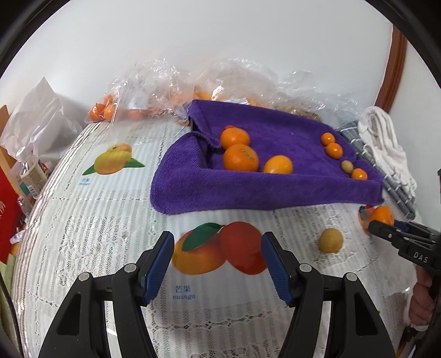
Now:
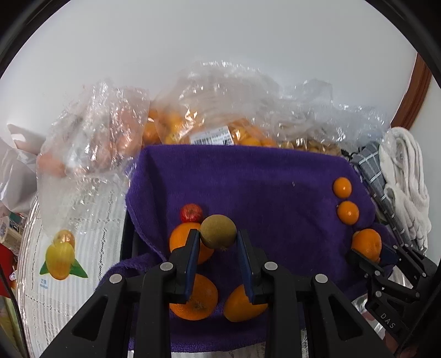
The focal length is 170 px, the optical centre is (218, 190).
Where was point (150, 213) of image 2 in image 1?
[205, 126]
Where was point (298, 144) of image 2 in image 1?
[293, 115]
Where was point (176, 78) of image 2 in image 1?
[210, 67]
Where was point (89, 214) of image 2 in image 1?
[147, 134]
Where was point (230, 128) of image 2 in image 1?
[247, 99]
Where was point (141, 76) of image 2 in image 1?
[184, 64]
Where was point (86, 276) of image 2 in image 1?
[143, 166]
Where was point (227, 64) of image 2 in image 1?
[245, 60]
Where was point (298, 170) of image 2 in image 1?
[294, 126]
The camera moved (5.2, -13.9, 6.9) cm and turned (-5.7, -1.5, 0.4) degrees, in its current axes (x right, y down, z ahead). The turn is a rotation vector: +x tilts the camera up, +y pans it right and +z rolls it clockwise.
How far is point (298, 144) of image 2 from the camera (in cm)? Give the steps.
In image 1: (293, 115)
Lens distortion: too large to triangulate
Depth ≈ 25.5 cm
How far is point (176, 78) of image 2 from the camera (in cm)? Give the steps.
In image 1: (210, 67)
Lens distortion: too large to triangulate
Depth ≈ 21.5 cm
